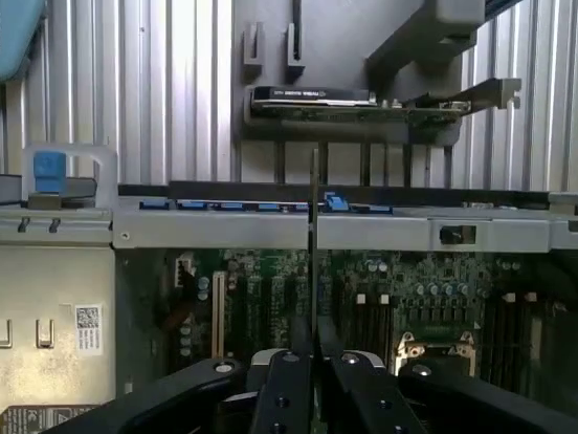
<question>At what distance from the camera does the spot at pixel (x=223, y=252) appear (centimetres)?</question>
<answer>I'd say 35.3 cm.</answer>
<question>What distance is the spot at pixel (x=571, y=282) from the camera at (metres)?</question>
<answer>Roughly 0.349 m from the viewpoint.</answer>
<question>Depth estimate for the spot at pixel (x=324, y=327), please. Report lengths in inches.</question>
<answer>Its depth is about 5.5 in.</answer>
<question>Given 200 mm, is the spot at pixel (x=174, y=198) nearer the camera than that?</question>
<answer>No</answer>
